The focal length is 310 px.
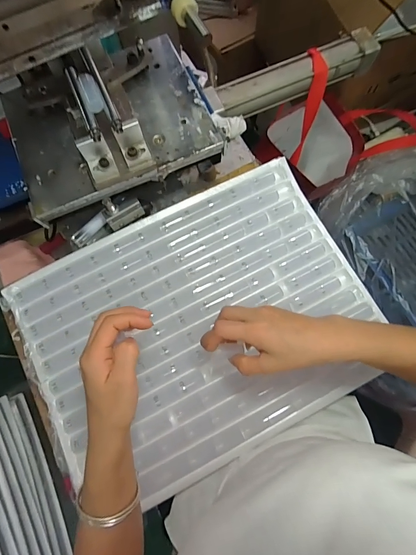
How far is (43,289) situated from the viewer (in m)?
0.43

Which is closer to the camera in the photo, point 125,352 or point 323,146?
point 125,352

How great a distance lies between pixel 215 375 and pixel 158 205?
26.9 cm

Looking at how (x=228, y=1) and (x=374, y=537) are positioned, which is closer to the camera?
(x=374, y=537)

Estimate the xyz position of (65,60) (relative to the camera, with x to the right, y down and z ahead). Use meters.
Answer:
(-0.170, -0.259, 0.349)

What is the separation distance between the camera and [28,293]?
1.418 feet

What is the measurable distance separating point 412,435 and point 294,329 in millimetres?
545

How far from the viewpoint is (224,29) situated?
103.9 centimetres

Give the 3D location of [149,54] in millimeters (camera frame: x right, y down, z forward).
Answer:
(-81, -310, 409)

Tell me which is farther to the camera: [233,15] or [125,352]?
[233,15]

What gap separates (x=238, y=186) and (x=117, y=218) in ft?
0.61

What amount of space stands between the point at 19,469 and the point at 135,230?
0.58 metres

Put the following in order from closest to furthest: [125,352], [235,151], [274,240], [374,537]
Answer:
1. [374,537]
2. [125,352]
3. [274,240]
4. [235,151]

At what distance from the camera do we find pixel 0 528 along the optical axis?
54.5 centimetres

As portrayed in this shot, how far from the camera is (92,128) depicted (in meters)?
0.33

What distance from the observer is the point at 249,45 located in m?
1.00

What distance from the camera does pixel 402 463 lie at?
0.23 m

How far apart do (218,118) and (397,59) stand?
21.53 inches

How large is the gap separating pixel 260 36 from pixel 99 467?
1197mm

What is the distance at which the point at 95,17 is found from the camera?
25.0cm

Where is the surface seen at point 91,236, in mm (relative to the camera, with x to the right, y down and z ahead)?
(-181, -65, 470)

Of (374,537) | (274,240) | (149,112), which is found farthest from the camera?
(274,240)

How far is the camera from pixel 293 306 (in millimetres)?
437
